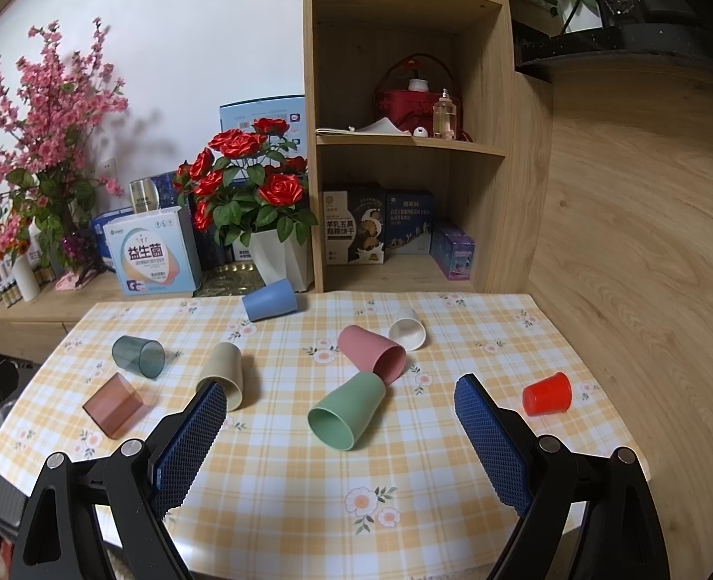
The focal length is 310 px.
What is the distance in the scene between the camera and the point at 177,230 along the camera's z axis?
69.6cm

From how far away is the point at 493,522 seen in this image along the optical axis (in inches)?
10.33

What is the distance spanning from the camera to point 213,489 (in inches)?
11.69

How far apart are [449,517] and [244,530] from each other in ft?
0.786

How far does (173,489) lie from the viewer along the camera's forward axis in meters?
0.062

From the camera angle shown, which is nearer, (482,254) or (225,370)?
(225,370)

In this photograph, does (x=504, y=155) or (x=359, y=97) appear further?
(x=359, y=97)

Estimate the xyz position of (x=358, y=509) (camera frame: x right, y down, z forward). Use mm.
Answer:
(7, 255, 293)

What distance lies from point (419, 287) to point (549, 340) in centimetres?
36.3

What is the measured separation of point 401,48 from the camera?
71.8 centimetres

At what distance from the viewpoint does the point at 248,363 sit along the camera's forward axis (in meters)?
0.510

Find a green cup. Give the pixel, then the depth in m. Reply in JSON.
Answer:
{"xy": [348, 409], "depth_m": 0.354}

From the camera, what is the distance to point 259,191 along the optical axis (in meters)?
0.540

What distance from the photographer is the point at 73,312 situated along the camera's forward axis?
68.9 centimetres

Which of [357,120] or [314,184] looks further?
[357,120]

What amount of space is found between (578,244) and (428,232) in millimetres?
505

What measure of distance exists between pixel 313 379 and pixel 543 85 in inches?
31.23

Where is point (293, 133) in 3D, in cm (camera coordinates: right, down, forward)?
(-17.6, -45.2, 79.3)
